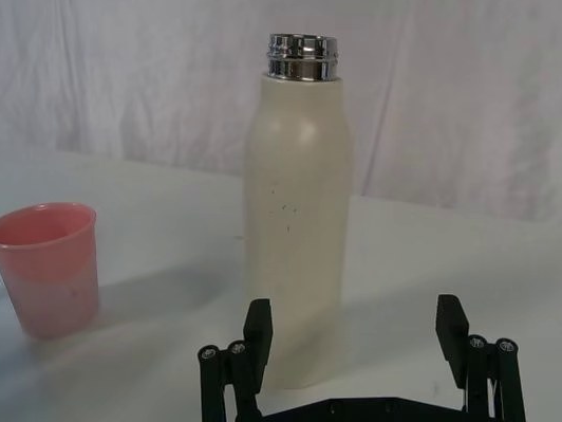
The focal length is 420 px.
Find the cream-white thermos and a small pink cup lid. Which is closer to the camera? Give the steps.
Cream-white thermos: pixel (298, 221), depth ≈ 23.4 cm
Small pink cup lid: pixel (49, 267), depth ≈ 28.4 cm
Compare the depths: 23.4 < 28.4
Answer: cream-white thermos
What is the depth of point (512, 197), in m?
0.608
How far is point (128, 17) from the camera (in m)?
0.651
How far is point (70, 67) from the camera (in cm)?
70.2
